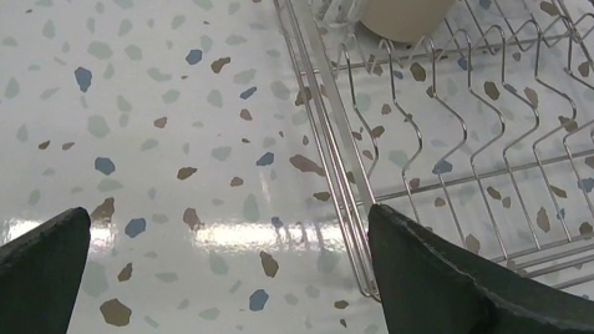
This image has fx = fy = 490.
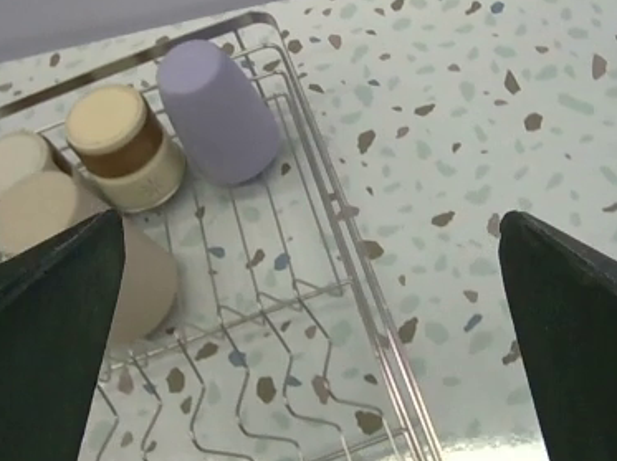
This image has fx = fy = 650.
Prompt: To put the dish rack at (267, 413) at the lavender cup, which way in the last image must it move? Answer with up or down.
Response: up

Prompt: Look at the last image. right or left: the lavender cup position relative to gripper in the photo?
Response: left

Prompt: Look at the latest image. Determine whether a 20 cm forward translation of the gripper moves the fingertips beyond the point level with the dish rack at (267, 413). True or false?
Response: True

